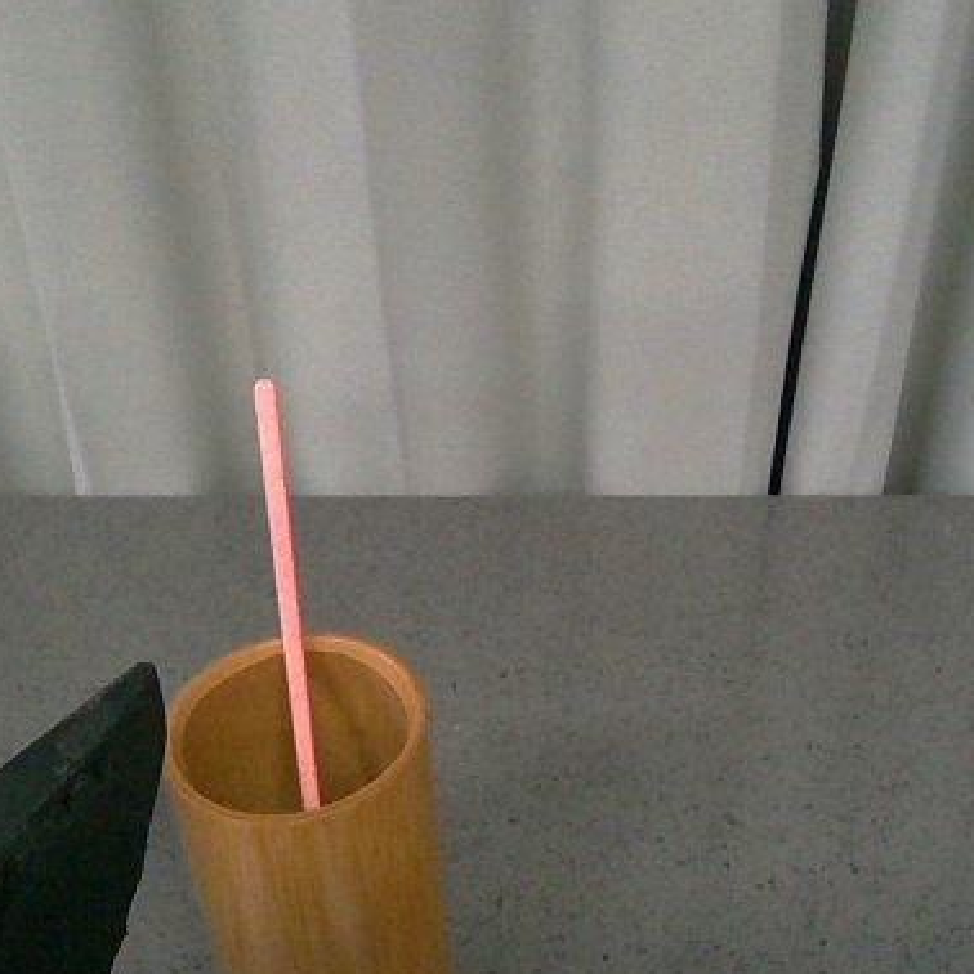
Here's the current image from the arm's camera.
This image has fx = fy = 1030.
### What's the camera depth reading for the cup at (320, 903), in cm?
Roughly 28.7 centimeters

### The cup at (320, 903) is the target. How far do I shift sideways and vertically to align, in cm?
5.3 centimeters left, then 18.0 centimeters down

